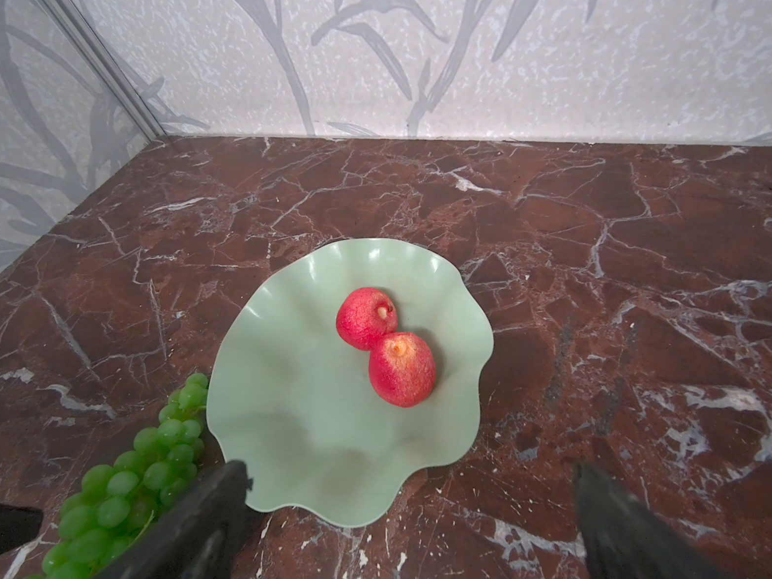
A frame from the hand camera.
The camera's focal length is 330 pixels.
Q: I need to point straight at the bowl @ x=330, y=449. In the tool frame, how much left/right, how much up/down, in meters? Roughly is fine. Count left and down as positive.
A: 0.06, 0.15
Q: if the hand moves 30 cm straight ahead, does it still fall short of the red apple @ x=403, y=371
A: nope
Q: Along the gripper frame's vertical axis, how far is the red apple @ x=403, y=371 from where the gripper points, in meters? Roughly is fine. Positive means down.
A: 0.09
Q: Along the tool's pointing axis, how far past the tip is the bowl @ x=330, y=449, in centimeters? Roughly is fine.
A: 13
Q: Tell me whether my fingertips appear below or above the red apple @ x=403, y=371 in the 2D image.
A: below
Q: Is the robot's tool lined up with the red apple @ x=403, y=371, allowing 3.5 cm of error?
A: nope
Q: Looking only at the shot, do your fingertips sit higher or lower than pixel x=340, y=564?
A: higher
